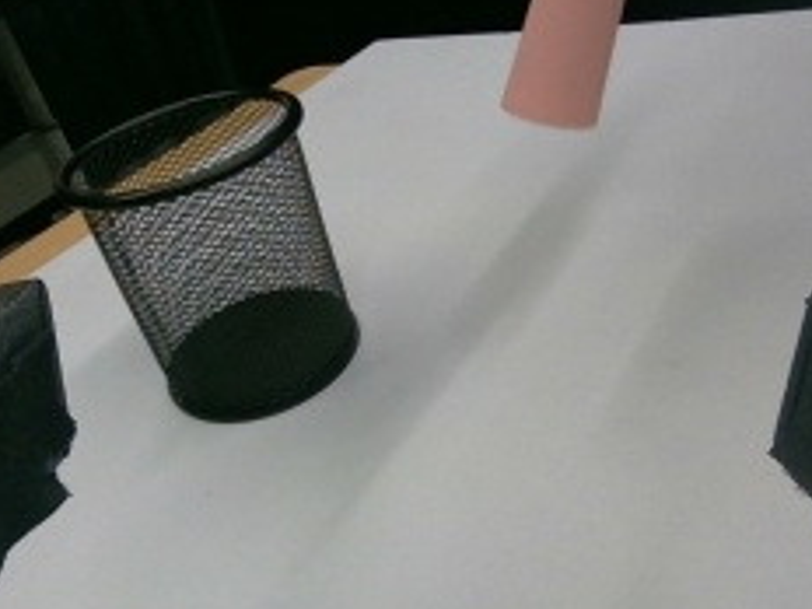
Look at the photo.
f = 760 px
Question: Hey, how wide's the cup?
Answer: About 77 mm across.

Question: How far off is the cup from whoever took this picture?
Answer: It's about 257 mm away.

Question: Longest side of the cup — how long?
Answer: 128 mm.

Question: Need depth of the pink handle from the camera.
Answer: It's 222 mm away.

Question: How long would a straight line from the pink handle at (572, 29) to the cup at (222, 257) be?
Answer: I'd say 131 mm.

